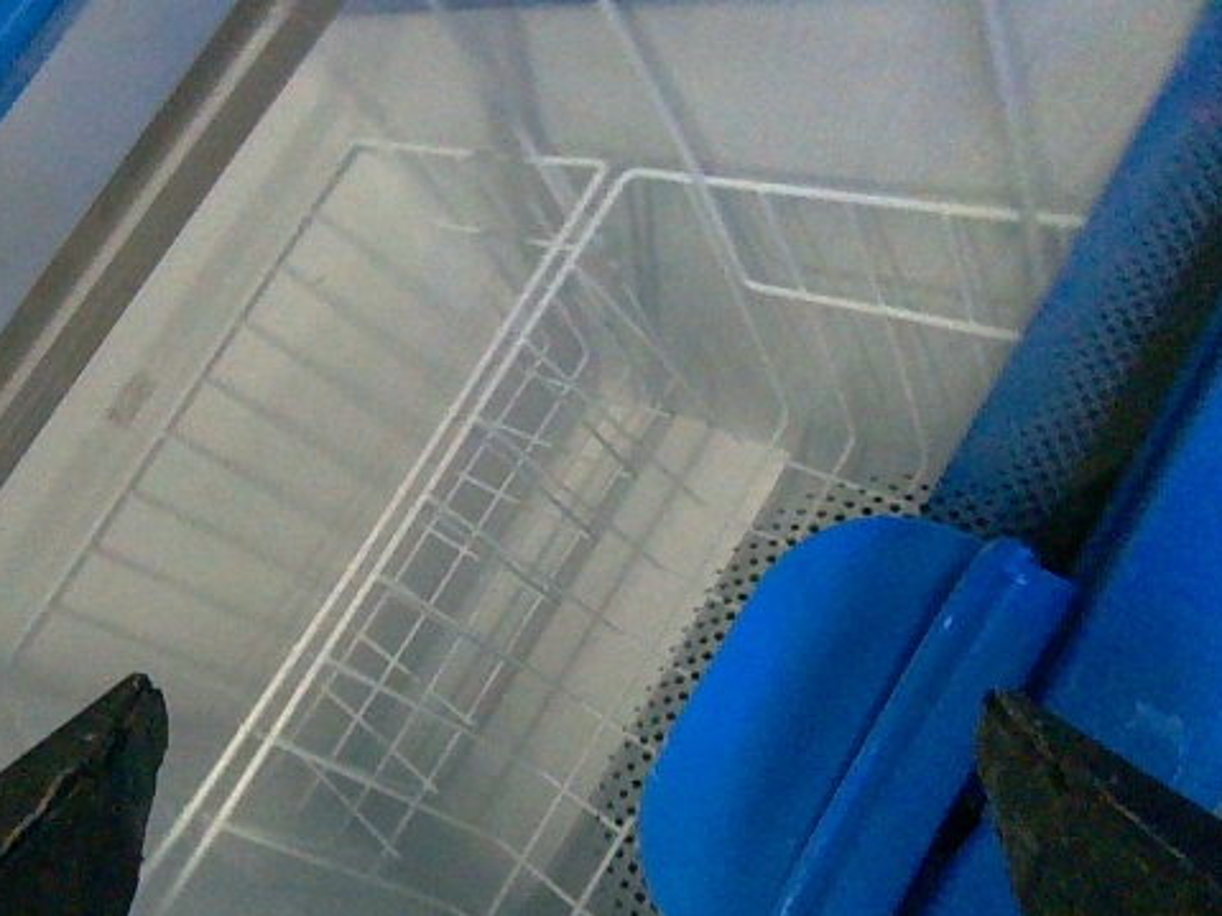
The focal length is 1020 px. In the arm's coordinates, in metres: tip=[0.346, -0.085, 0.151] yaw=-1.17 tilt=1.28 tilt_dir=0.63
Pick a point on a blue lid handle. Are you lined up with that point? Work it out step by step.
Blue lid handle: pixel (863, 769)
Spot straight below the gripper: (783, 883)
Error right in the image ~ 0.014 m
Error up in the image ~ 0.013 m
Image right, in the arm's axes = (cos(yaw), sin(yaw)) = (cos(-1.17), sin(-1.17)) = (0.390, -0.921)
Image up, in the arm's axes = (-sin(yaw), cos(yaw)) = (0.921, 0.390)
Move = error right * image right + error up * image up = 0.014 * (0.390, -0.921) + 0.013 * (0.921, 0.390) = (0.017, -0.008) m
Goal = tip + move = (0.346, -0.085) + (0.017, -0.008) = (0.363, -0.093) m
Distance to move = sqrt(0.017**2 + (-0.008)**2) = 0.019 m
Lined up (within 0.02 m)? 0.019 < 0.02, so yes
